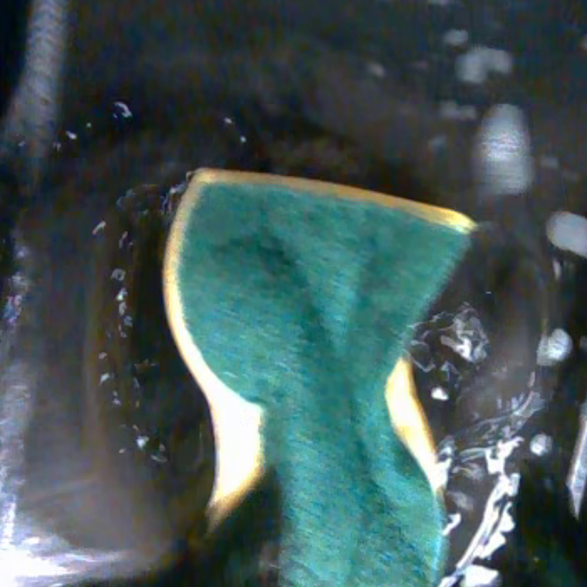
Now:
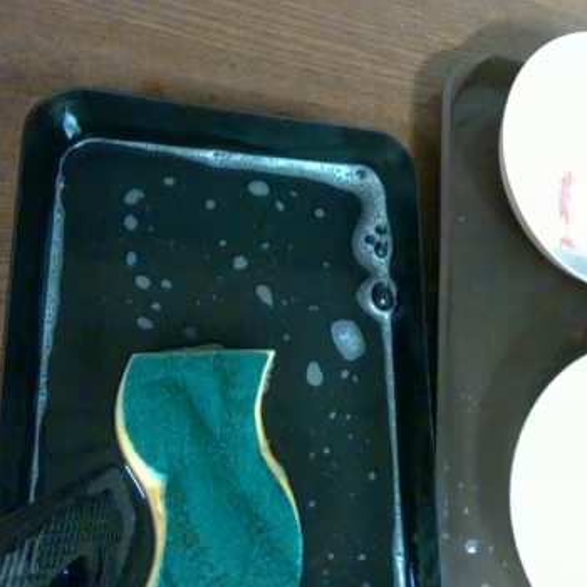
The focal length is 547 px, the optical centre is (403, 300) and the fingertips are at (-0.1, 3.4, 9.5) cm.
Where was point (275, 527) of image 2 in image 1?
[402, 509]
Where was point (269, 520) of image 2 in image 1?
[392, 497]
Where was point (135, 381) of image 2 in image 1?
[202, 239]
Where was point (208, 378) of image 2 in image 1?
[341, 254]
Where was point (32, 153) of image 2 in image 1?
out of view
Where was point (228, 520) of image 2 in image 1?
[340, 499]
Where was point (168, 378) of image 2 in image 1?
[266, 235]
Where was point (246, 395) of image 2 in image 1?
[399, 306]
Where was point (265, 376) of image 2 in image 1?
[440, 277]
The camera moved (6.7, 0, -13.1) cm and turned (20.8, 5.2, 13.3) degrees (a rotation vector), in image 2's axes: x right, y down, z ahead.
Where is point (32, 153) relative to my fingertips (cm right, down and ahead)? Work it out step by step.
In image 1: out of view, so can't triangulate
Estimated depth ~ 25.2 cm
Right of the camera ~ -17.3 cm
Down from the camera ~ -6.9 cm
Offset = (right, down, depth) - fingertips = (-17.3, -6.9, 25.2) - (-0.1, 3.4, 9.5) = (-17.2, -10.3, 15.7) cm
Between the fingers? no
